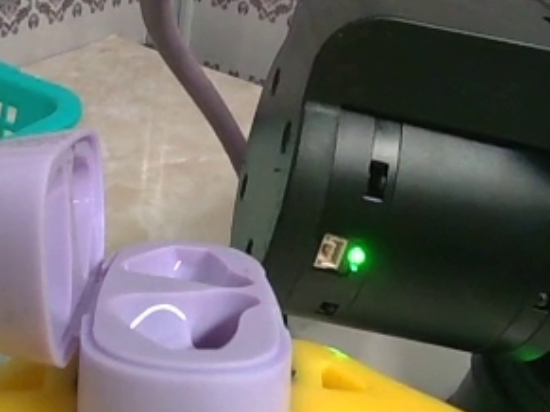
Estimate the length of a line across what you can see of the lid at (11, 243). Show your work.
Real size ≈ 2.0 cm
Endpoints: (8, 140), (15, 356)
Size in pixels = √((15 - 8)² + (356 - 140)²) = 216 px
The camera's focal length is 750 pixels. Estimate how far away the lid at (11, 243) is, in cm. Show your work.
Depth = focal length · real size / size in pixels = 750 · 2.0 / 216 = 6.9 cm
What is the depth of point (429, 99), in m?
0.126
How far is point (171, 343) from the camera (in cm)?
7.4
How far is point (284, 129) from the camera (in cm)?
13.8
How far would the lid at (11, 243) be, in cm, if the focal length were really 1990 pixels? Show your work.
Depth = focal length · real size / size in pixels = 1990 · 2.0 / 216 = 18.4 cm
